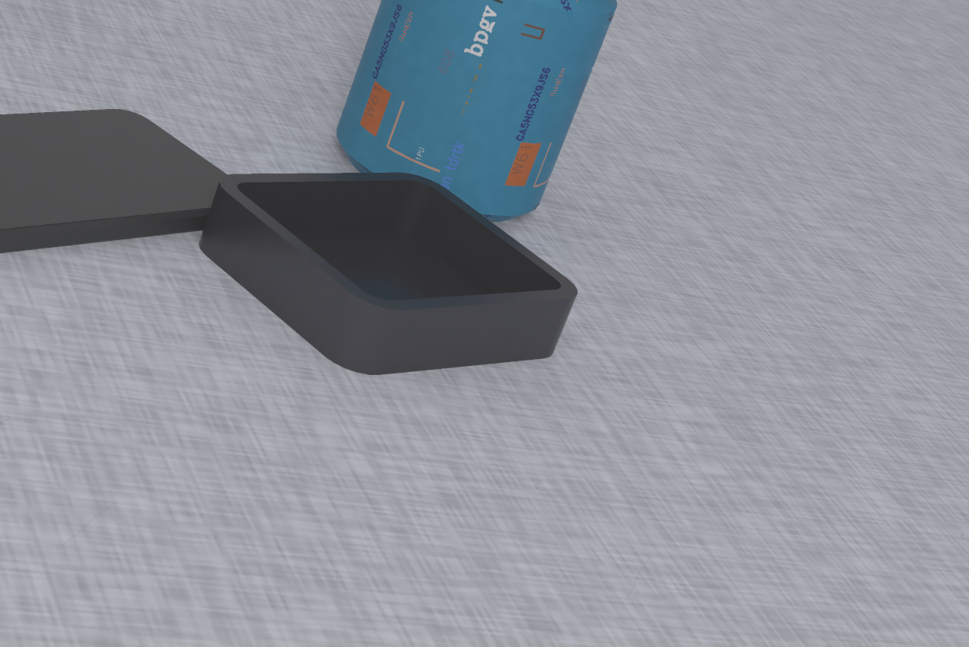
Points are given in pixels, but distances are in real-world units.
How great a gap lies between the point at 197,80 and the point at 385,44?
3.50 inches

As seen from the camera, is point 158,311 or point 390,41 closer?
point 158,311

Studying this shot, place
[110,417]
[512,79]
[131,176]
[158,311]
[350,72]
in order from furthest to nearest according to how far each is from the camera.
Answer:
[350,72], [512,79], [131,176], [158,311], [110,417]

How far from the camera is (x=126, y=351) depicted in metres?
0.647

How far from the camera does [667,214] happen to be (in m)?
0.923

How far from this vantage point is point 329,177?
2.494 ft

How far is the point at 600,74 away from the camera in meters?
1.071

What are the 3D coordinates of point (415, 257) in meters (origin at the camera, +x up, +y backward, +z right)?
(0.023, -0.778, -0.024)

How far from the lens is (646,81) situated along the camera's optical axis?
3.571ft

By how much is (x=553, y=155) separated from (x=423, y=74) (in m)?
0.064

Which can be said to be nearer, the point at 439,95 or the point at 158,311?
the point at 158,311

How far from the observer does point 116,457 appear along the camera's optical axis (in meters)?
0.591

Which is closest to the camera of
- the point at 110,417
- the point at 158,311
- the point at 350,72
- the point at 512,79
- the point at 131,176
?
the point at 110,417

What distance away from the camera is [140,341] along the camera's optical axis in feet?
2.151

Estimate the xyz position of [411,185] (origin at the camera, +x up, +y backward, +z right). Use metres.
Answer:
(0.048, -0.786, -0.025)

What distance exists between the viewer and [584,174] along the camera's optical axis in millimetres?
931

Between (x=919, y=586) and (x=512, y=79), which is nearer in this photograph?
(x=919, y=586)

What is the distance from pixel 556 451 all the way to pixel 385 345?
61 mm

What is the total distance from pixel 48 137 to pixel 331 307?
0.418ft

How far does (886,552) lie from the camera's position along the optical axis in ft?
2.315

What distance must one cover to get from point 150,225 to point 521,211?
17.4cm

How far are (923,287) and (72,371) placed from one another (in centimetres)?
44.7

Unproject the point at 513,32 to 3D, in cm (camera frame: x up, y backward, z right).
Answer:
(10.3, -79.9, 1.0)
